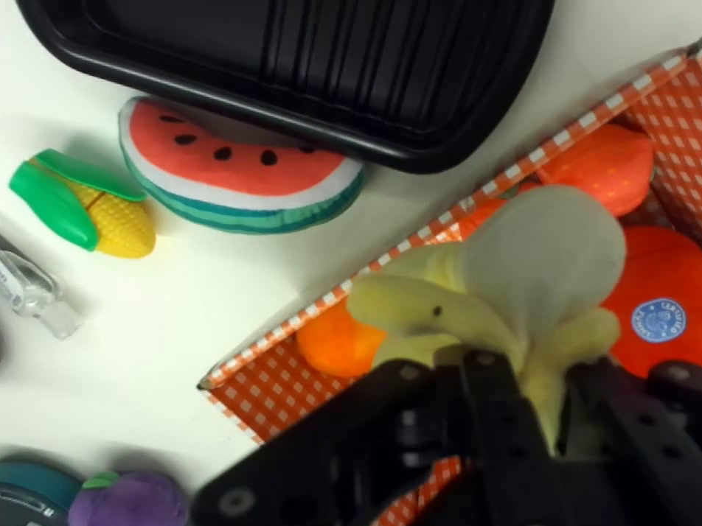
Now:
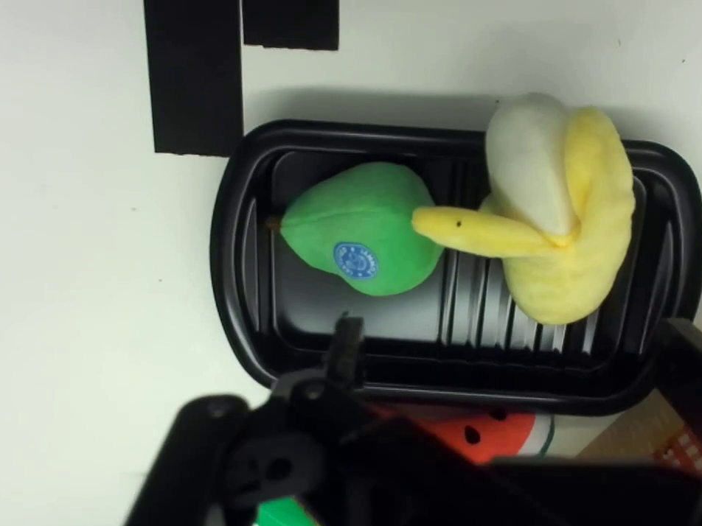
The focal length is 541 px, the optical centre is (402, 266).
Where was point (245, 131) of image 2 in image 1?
out of view
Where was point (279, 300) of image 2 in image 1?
out of view
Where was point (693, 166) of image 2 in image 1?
out of view
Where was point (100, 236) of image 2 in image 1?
out of view
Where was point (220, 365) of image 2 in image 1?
[18, 33]
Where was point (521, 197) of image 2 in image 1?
out of view
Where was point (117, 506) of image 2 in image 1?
out of view
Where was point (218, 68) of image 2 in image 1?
out of view
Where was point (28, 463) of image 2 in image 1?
out of view
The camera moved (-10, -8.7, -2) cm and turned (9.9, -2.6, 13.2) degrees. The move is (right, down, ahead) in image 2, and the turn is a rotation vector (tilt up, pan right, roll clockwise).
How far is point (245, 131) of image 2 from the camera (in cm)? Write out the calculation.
Same point in image 1: out of view, so can't triangulate
Estimated depth ≈ 29.6 cm
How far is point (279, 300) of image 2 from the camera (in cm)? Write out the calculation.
Same point in image 1: out of view, so can't triangulate
Estimated depth ≈ 32.4 cm
